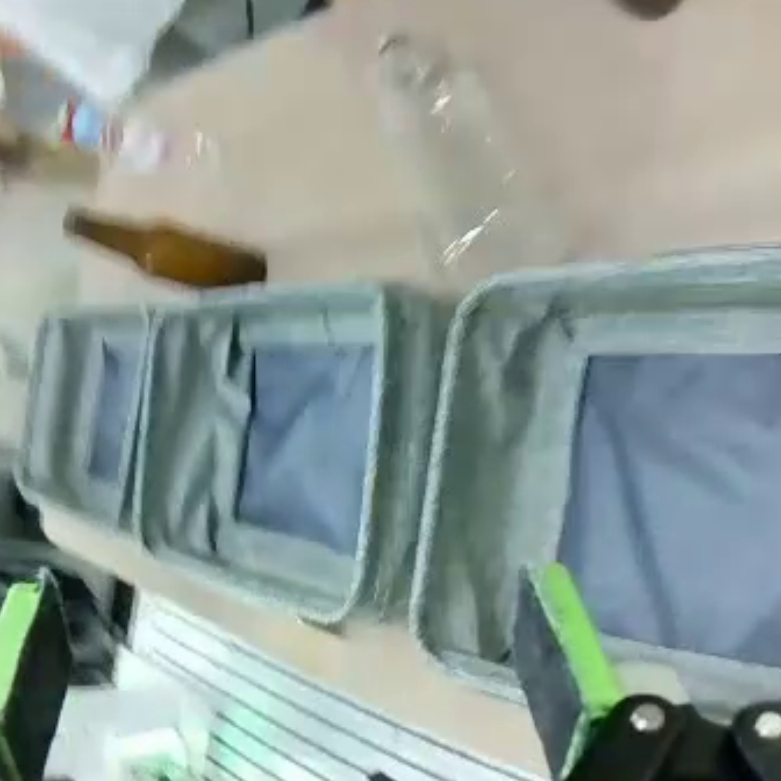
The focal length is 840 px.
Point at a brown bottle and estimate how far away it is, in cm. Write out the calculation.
Pixel: (161, 249)
Opposite edges: (65, 217), (255, 280)
Span in pixels = sqrt((255 - 65)^2 + (280 - 217)^2) = 200 px
Physical span ≈ 18.3 cm
Distance from the camera = focal length * physical span / span in pixels = 840 * 18.3 / 200 = 76.9 cm
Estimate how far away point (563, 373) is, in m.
0.488
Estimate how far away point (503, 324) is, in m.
0.482
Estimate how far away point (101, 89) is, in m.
1.305
